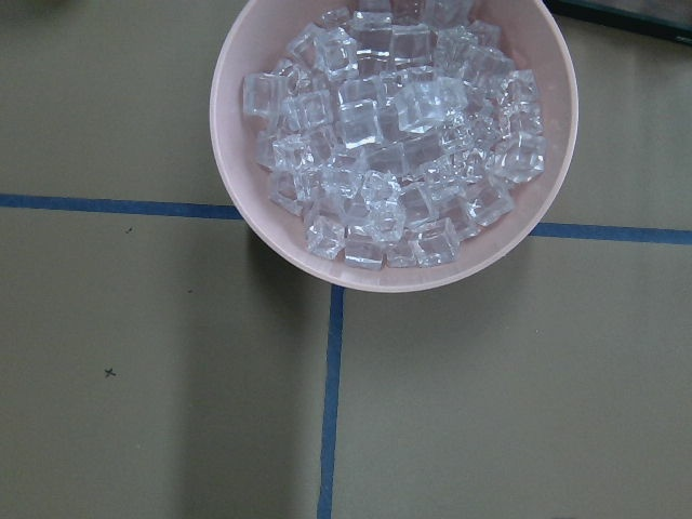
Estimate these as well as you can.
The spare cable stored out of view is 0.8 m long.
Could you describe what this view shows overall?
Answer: A round pale pink bowl filled with clear, ice-like cubes sits on a dull grey-brown surface. Blue lines run across the surface and down from the bowl, and part of a dark object shows at the top right corner.
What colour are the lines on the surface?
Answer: The lines are blue.
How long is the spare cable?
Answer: 0.8 m
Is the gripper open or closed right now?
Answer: Can't tell; no gripper is visible.
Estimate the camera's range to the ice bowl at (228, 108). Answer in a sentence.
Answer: I'd say 294 mm.
